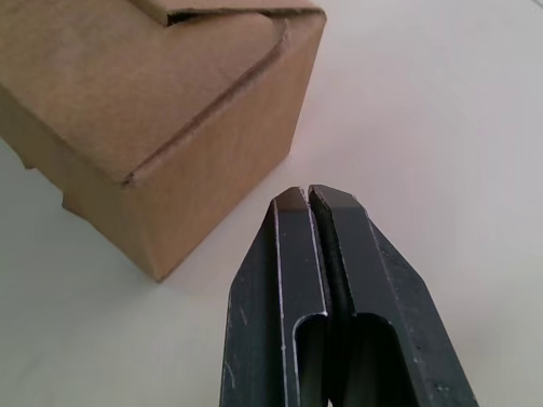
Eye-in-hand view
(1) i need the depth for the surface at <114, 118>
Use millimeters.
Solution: Around 92mm
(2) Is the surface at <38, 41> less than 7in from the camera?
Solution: Yes
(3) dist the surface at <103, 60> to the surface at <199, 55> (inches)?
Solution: Around 0.9in
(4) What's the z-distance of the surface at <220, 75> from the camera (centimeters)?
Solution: Around 10.0cm
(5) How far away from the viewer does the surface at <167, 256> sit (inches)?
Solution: Around 5.5in
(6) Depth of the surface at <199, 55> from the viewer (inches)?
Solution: Around 4.0in
